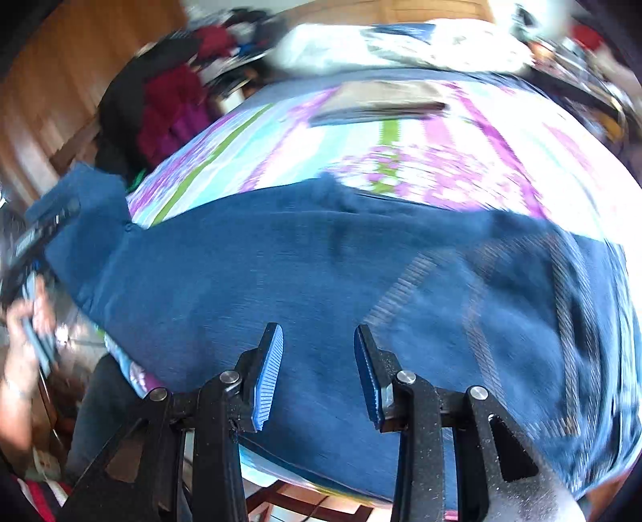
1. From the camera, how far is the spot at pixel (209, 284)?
Somewhere near 22.8 cm.
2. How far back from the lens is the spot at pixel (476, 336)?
It's 13.7 cm away.
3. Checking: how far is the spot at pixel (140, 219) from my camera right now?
Close to 45.2 cm.
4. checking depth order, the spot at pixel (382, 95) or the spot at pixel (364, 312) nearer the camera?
The spot at pixel (364, 312).
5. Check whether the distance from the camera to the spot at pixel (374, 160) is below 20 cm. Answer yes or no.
No.
